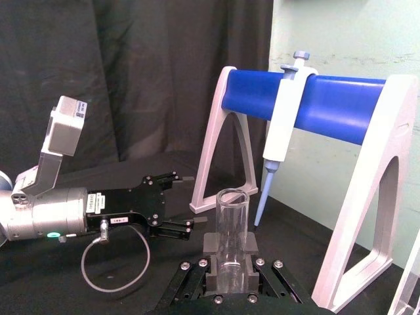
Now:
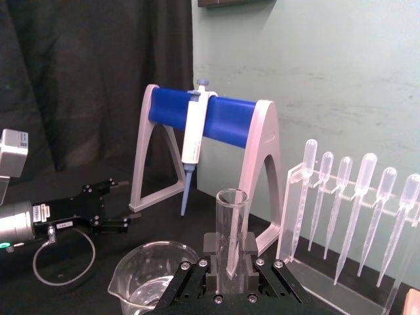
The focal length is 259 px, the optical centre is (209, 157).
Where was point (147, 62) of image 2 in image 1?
[219, 50]
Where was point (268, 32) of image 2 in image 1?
[371, 10]
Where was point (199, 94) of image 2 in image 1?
[296, 69]
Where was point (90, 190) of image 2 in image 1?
[150, 183]
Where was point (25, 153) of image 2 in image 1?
[79, 127]
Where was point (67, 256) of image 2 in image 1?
[120, 255]
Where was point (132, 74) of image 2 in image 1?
[203, 64]
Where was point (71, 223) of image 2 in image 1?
[126, 219]
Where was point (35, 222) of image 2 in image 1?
[88, 213]
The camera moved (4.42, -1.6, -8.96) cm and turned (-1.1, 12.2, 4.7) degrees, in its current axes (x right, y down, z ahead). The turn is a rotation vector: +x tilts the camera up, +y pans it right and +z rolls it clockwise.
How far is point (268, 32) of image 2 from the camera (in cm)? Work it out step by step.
In image 1: (371, 10)
Lens distortion: small
Corrected for the turn = (371, 10) rotated by (1.1, -12.2, -4.7) degrees = (293, 8)
Disparity in x = 293 - 268 = 25 px
Pixels from centre = 293 - 209 = 84 px
Depth = (focal length * move right - pixels from centre * move ahead) / disparity = (259 * 4.42 - 84 * (-8.96)) / 25 = (1144.78 - (-752.64)) / 25 = 1897.42 / 25 = 75.9 cm
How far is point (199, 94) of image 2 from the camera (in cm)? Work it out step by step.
In image 1: (296, 69)
Lens distortion: small
Corrected for the turn = (296, 69) rotated by (1.1, -12.2, -4.7) degrees = (231, 63)
Disparity in x = 231 - 199 = 32 px
Pixels from centre = 231 - 209 = 22 px
Depth = (focal length * move right - pixels from centre * move ahead) / disparity = (259 * 4.42 - 22 * (-8.96)) / 32 = (1144.78 - (-197.12)) / 32 = 1341.9 / 32 = 41.9 cm
